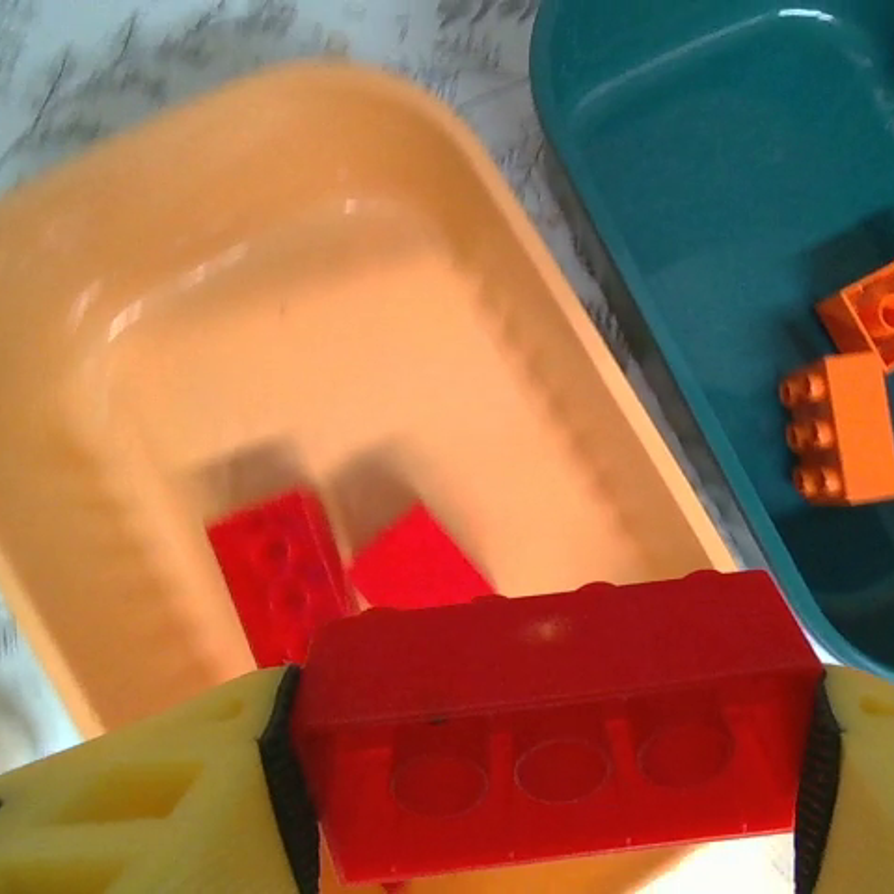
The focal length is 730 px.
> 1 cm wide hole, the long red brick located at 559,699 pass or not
nope
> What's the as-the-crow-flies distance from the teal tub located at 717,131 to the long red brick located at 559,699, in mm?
249 mm
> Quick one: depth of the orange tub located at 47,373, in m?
0.216 m
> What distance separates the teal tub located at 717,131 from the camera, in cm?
27.2 cm
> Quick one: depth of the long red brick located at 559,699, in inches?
3.3 in
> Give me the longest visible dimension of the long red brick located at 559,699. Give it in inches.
2.3 in
